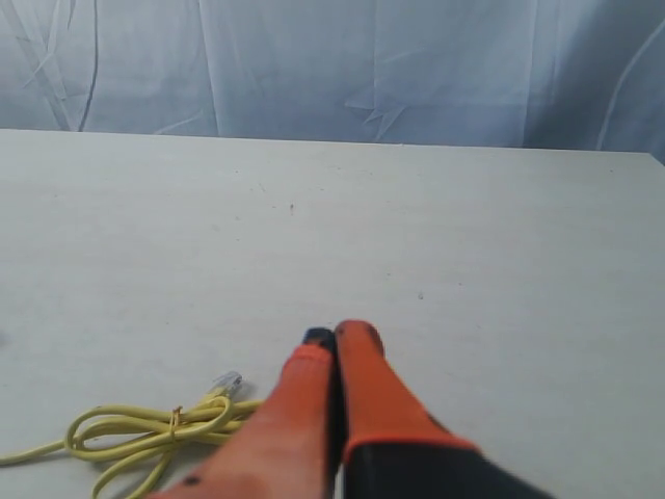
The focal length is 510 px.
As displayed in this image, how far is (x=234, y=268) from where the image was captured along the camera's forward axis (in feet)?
1.443

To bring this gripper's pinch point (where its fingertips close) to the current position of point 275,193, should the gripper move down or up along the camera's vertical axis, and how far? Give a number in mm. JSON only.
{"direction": "up", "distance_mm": 71}

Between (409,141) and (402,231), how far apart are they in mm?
349

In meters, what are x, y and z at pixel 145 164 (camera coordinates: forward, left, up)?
(0.598, 0.215, 0.074)

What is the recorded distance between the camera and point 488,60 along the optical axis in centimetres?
72.5

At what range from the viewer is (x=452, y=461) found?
0.066 meters

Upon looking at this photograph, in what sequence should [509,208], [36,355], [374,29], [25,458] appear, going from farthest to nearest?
[374,29]
[509,208]
[36,355]
[25,458]

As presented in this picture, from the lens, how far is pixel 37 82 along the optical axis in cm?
87.3

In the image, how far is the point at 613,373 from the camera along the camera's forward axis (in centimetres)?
36.2

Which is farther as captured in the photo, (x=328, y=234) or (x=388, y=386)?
(x=328, y=234)

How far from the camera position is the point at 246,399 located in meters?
0.327

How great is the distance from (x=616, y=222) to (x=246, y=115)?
56.4 cm

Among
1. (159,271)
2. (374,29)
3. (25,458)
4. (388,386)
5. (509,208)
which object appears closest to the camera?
(388,386)

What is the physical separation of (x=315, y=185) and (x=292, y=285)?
17.9 cm

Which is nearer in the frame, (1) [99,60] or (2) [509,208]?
(2) [509,208]

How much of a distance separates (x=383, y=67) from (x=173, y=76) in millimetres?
341

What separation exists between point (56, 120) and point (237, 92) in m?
0.343

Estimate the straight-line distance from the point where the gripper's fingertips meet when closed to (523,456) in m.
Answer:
0.237

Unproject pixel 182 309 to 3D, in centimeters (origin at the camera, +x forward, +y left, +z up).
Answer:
(39.1, 11.3, -6.2)

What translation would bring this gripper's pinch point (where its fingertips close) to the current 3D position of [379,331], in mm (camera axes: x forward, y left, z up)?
(264, -35, -44)

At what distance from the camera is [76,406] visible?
315 millimetres

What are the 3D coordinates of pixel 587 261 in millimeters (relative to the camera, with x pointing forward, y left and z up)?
(475, -236, -31)

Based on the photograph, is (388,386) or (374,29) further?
(374,29)

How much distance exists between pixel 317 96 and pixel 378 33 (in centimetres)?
13.4

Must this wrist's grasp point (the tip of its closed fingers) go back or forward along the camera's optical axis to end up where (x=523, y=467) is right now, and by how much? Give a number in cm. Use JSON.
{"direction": "forward", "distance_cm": 17.7}

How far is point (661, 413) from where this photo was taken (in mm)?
336

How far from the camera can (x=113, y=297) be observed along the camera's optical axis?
0.396 m
